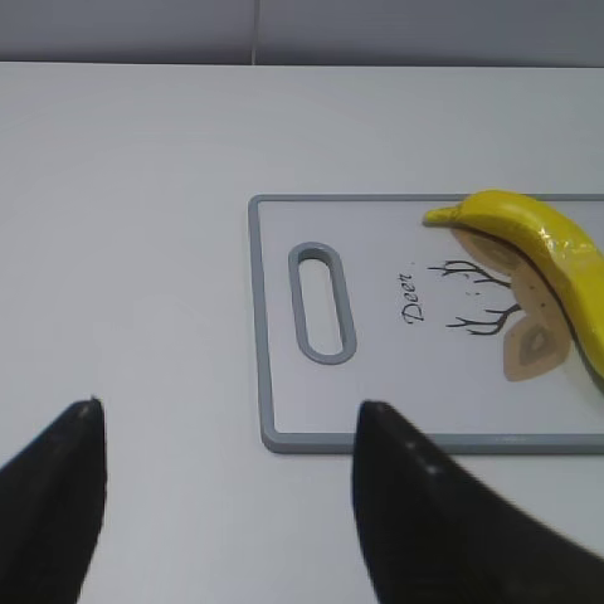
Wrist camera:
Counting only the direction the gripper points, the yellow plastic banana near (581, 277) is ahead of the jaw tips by 0.29m.
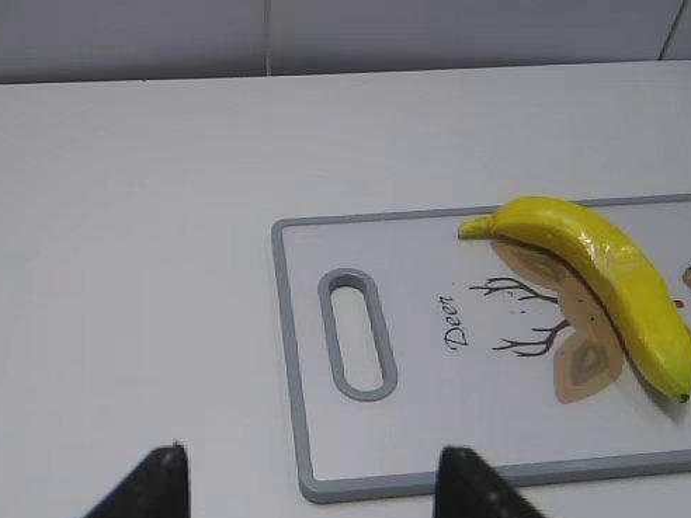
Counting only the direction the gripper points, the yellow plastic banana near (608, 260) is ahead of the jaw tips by 0.33m.
